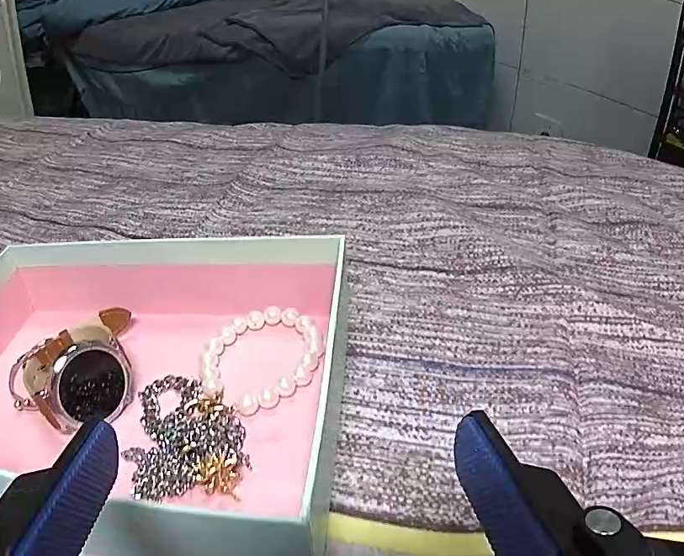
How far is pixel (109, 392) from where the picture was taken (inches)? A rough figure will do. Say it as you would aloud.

eight inches

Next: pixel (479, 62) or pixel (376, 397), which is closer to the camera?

pixel (376, 397)

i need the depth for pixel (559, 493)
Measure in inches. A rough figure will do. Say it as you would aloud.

three inches

